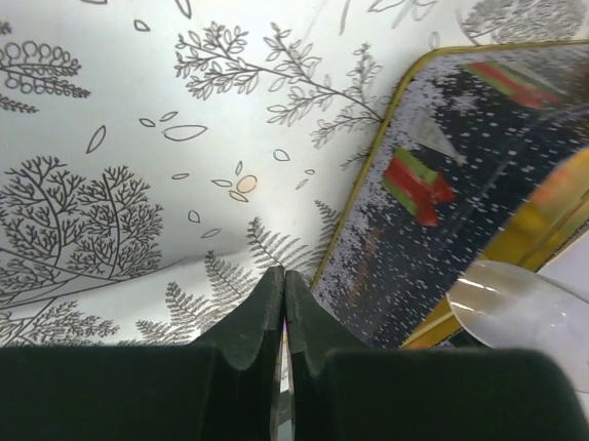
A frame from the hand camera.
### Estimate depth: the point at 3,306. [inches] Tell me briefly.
I'd estimate 4.1 in.

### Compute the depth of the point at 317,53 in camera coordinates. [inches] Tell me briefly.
It's roughly 4.2 in from the lens.

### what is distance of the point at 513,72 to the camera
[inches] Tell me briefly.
5.3 in or so.

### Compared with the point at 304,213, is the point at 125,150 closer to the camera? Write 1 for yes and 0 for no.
1

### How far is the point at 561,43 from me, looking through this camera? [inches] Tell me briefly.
I'd say 7.1 in.

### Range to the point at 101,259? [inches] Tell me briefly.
4.5 in or so.

